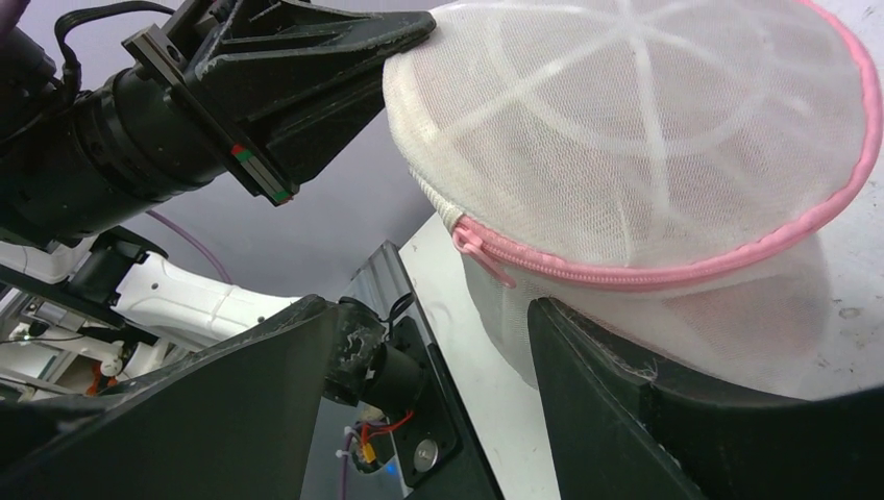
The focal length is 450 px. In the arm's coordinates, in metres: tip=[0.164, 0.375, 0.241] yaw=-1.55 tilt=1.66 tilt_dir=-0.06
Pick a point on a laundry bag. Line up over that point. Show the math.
Laundry bag: at (636, 138)
Going straight down, the gripper lands at: (700, 492)
Gap right in the picture ≈ 0.078 m (measured parallel to the ground, though from here the point appears left of the landing spot)
Gap up in the picture ≈ 0.021 m
Picture right, in the arm's axes = (cos(yaw), sin(yaw)) = (cos(-1.55), sin(-1.55)) = (0.021, -1.000)
Picture up, in the arm's axes = (-sin(yaw), cos(yaw)) = (1.000, 0.021)
Move = gap right × picture right + gap up × picture up = 0.078 × (0.021, -1.000) + 0.021 × (1.000, 0.021) = (0.023, -0.078) m
New position = tip + move = (0.164, 0.375) + (0.023, -0.078) = (0.187, 0.297) m
Length of the move = √(0.023² + (-0.078)²) = 0.081 m
Lined up before the move (within 0.02 m)? 0.081 ≥ 0.02, so no
